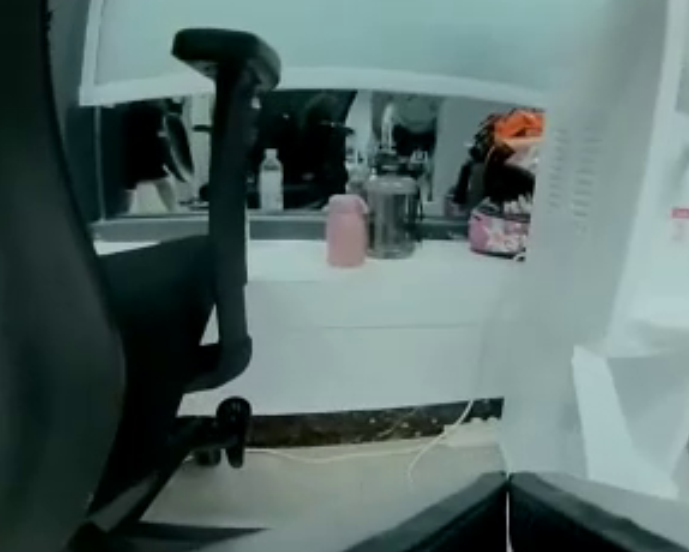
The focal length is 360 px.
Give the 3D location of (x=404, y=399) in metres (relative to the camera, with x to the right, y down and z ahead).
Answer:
(0.111, 0.253, 0.721)

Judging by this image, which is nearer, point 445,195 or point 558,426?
point 558,426

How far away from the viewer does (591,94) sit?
343 millimetres

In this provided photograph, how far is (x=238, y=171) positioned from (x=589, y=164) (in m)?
0.387

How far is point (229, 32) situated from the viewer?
0.946 feet

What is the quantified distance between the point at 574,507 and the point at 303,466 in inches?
29.27

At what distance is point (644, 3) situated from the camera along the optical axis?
0.228 metres

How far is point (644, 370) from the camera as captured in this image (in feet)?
1.552

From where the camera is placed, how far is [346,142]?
964 millimetres

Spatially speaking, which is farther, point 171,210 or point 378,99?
point 171,210

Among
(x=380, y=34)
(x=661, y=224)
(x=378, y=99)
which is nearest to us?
(x=661, y=224)

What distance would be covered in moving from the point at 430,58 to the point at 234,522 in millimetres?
1067

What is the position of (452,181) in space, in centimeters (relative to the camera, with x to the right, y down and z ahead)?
(28.2, -26.6, 95.9)

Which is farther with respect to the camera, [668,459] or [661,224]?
[668,459]

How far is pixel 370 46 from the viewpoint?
0.829m

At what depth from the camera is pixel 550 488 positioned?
0.077m

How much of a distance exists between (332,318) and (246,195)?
1.119 ft

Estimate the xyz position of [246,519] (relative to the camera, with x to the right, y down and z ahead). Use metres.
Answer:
(-0.205, 0.422, 0.613)

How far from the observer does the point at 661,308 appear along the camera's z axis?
1.009ft

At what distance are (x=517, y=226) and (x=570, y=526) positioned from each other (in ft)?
2.306

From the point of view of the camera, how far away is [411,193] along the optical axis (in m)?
0.753

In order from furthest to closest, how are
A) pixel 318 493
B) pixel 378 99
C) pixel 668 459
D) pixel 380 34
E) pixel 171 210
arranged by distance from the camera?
1. pixel 171 210
2. pixel 378 99
3. pixel 380 34
4. pixel 318 493
5. pixel 668 459

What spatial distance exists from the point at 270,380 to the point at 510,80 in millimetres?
899
